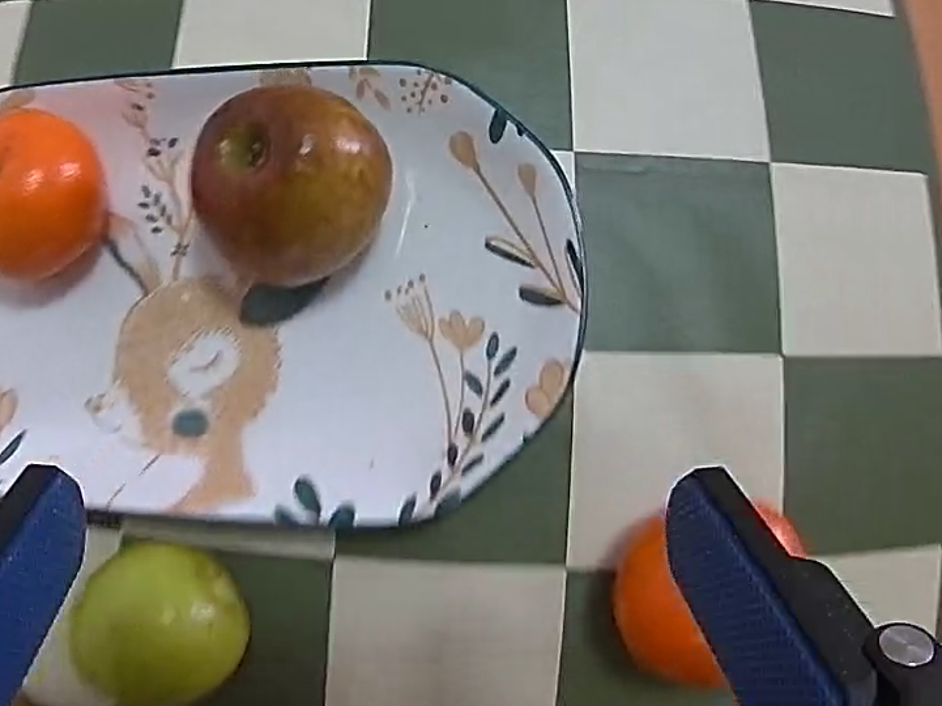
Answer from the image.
Q: Suppose a life-size photo of the red apple is scaled to the real-world size of the floral oval plate at (379,362). Does it get enlarged?
A: yes
Q: After a pan to centre the red apple that stops halfway, on which side of centre does the red apple remain, left or right?
A: left
Q: If the ratio of the length of the red apple to the length of the floral oval plate at (379,362) were reported as less than 1, would that be an error?
A: no
